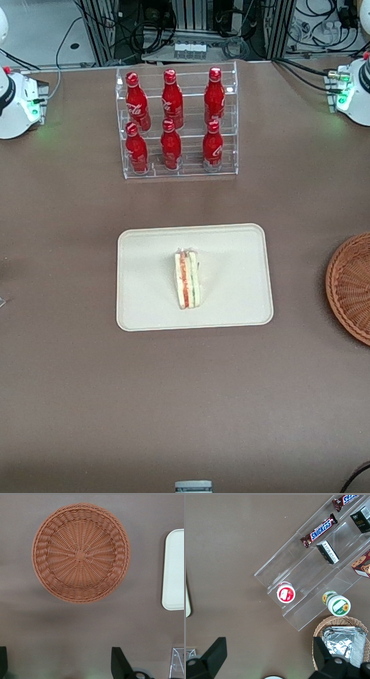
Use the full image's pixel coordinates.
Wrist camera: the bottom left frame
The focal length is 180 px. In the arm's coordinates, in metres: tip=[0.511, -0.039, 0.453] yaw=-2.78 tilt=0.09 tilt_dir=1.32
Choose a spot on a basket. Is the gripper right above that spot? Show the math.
Basket: pixel (81, 552)
Spot straight below the gripper: (76, 576)
Gap right in the picture ≈ 0.016 m
Gap up in the picture ≈ 0.079 m
Picture right, in the arm's axes = (cos(yaw), sin(yaw)) = (cos(-2.78), sin(-2.78)) = (-0.935, -0.354)
Picture up, in the arm's axes = (-sin(yaw), cos(yaw)) = (0.354, -0.935)
Move = gap right × picture right + gap up × picture up = 0.016 × (-0.935, -0.354) + 0.079 × (0.354, -0.935) = (0.013, -0.080) m
Target = tip + move = (0.511, -0.039) + (0.013, -0.080) = (0.524, -0.119) m
Length of the move = √(0.013² + (-0.080)²) = 0.081 m
Lined up (within 0.02 m)? 0.081 ≥ 0.02, so no
